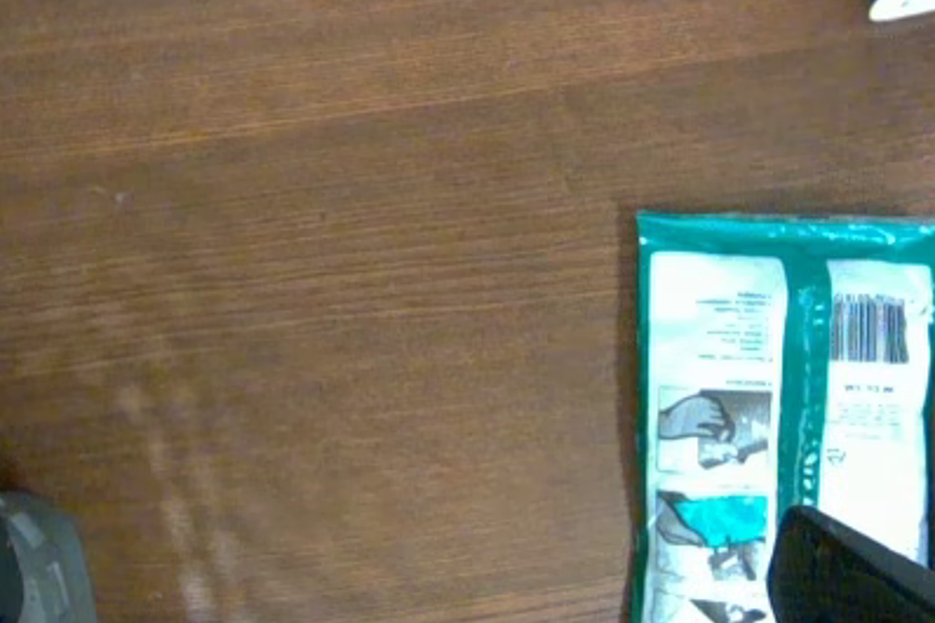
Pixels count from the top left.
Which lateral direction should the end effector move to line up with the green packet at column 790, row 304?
right
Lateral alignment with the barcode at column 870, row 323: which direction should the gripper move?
right
